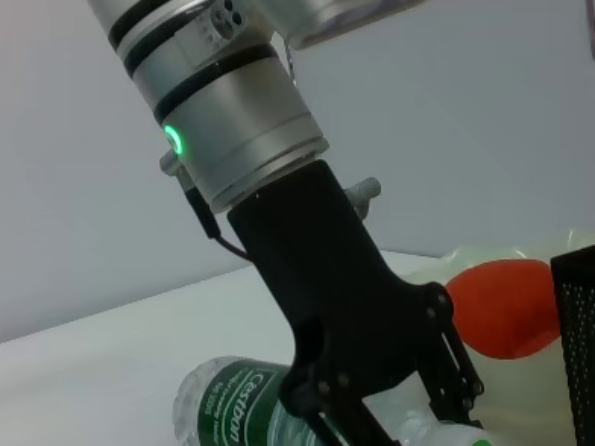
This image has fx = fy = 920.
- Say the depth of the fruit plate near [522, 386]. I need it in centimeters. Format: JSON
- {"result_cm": 43.1}
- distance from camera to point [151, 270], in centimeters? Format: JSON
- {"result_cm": 94.8}
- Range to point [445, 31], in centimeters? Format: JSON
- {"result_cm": 77.4}
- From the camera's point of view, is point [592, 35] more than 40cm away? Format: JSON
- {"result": true}
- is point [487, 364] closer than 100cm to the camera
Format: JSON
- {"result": true}
